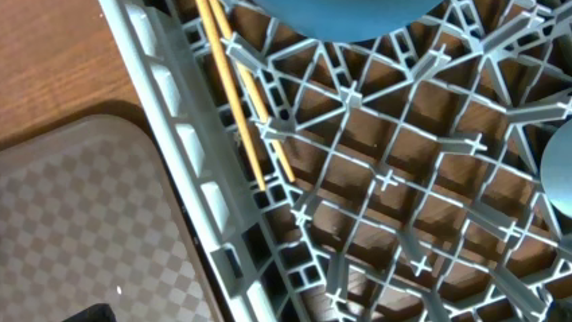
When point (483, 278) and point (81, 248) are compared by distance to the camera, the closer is point (483, 278).
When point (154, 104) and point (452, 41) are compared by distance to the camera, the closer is point (154, 104).
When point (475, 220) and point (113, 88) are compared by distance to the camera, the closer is point (475, 220).
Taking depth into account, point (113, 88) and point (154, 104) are 5.2 inches apart.
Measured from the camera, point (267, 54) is 13.1 inches away.
